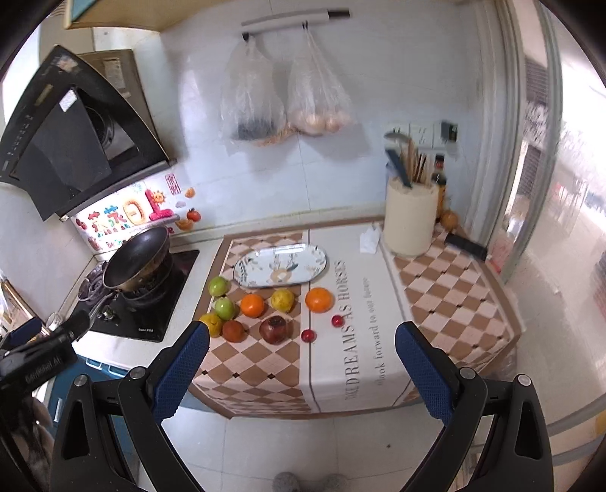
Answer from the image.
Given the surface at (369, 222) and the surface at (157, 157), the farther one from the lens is the surface at (369, 222).
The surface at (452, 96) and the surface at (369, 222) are 0.552 m apart.
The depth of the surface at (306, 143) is 0.658 m.
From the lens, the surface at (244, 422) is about 1.001 m away.
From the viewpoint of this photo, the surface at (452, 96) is 0.496 m away.
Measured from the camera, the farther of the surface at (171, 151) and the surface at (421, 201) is the surface at (171, 151).
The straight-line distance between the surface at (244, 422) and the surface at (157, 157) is 1.276 m.
